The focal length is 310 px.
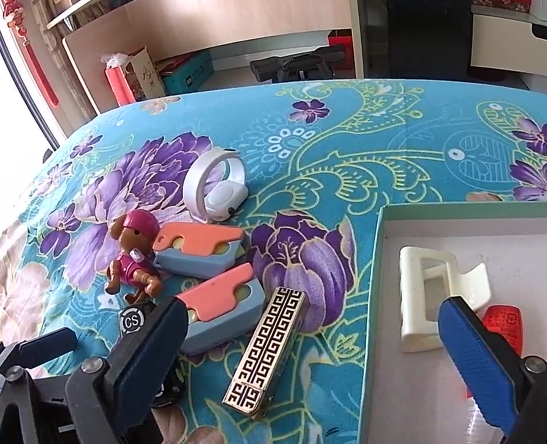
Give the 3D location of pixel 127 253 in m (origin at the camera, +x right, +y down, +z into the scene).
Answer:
(-0.116, 0.025, 0.227)

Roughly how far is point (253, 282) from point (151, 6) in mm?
1680

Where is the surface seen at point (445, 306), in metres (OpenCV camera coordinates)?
(0.062, 0.032, 0.098)

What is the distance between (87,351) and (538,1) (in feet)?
5.31

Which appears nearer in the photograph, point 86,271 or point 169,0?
point 86,271

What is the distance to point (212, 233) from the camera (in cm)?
22.2

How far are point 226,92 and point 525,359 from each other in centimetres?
43.6

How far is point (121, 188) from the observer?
32.4cm

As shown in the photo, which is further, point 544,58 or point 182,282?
point 544,58

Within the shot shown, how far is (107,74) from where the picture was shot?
3.897ft

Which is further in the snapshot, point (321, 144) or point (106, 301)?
point (321, 144)

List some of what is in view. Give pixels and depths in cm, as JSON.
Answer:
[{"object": "red bottle", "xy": [501, 323], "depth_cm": 12.2}, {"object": "gold-patterned bar", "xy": [269, 353], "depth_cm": 16.1}, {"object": "teal tray", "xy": [376, 269], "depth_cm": 16.2}, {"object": "cream hair clip", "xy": [430, 295], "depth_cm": 14.2}]

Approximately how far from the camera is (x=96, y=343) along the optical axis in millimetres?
200

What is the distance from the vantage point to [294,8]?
3.732 feet

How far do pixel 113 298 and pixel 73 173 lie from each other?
262mm

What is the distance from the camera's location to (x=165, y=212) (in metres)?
0.28

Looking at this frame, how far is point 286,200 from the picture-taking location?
0.25 metres

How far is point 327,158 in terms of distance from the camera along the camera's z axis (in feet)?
0.87
